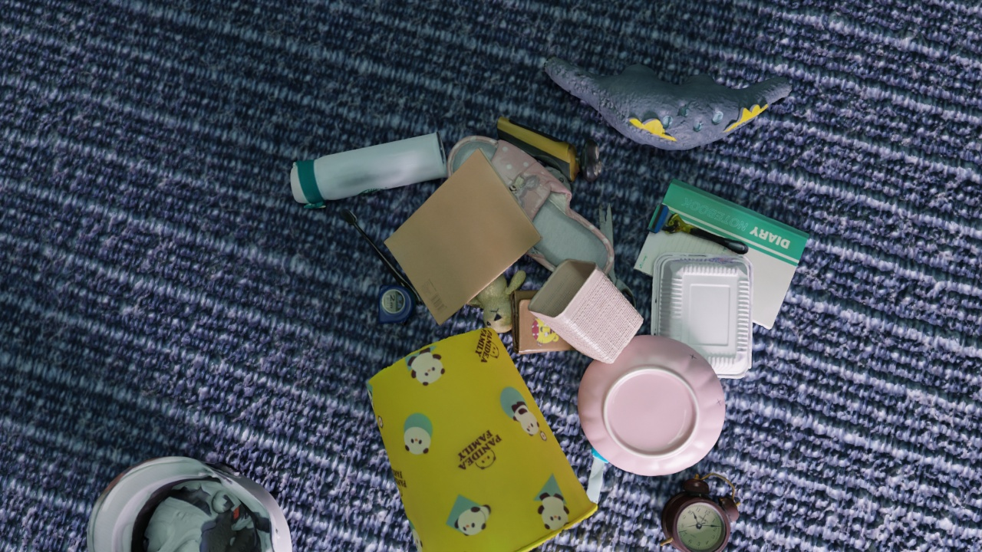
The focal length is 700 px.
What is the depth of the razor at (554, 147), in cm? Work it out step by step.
Edge pixels: (498, 138), (602, 165)
True size across the view ≈ 15.6 cm
Apparent size = √((602 − 498)² + (165 − 138)²) = 107 px
Distance = focal length × true size / apparent size = 700 × 15.6 / 107 = 102.1 cm
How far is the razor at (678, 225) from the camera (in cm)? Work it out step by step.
Edge pixels: (650, 223), (748, 246)
True size across the view ≈ 14.3 cm
Apparent size = √((748 − 650)² + (246 − 223)²) = 101 px
Distance = focal length × true size / apparent size = 700 × 14.3 / 101 = 99.1 cm
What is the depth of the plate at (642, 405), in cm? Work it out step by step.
Edge pixels: (577, 407), (725, 407)
True size across the view ≈ 19.5 cm
Apparent size = 725 − 577 = 148 px
Distance = focal length × true size / apparent size = 700 × 19.5 / 148 = 92.2 cm
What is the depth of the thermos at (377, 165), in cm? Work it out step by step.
Edge pixels: (290, 187), (445, 156)
True size across the view ≈ 22.7 cm
Apparent size = √((445 − 290)² + (187 − 156)²) = 158 px
Distance = focal length × true size / apparent size = 700 × 22.7 / 158 = 100.6 cm
